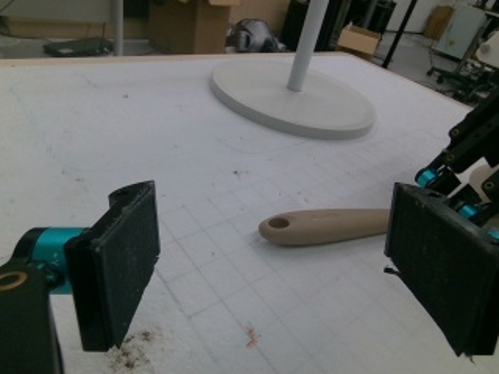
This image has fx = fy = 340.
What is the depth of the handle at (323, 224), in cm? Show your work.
Actual span ≈ 2.2 cm
Opposite edges: (323, 209), (325, 242)
Span in pixels = √((325 − 323)² + (242 − 209)²) = 33 px
Distance from the camera = focal length × actual span ÷ span in pixels = 340 × 2.2 ÷ 33 = 22.7 cm
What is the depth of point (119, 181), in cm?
23.7
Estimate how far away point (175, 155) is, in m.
0.28
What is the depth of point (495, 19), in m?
3.23
